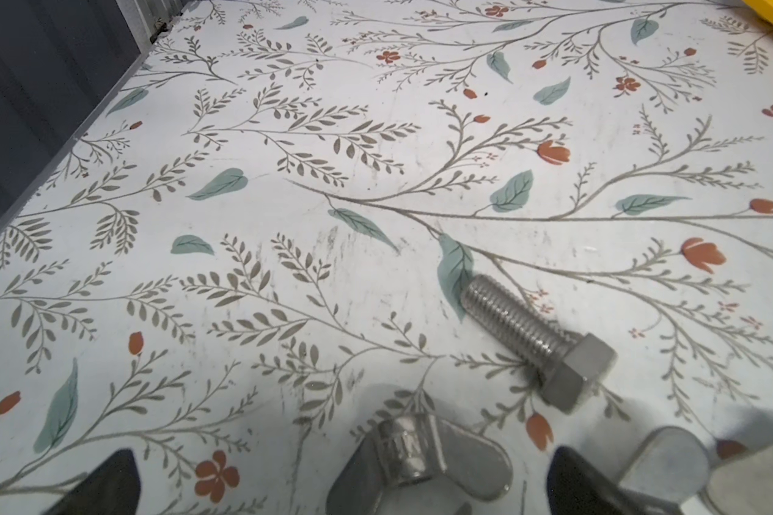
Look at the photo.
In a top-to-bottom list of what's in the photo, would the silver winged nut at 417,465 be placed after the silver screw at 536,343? yes
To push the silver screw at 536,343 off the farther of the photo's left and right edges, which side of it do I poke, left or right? right
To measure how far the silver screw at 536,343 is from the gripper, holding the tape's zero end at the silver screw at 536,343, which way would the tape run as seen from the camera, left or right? left
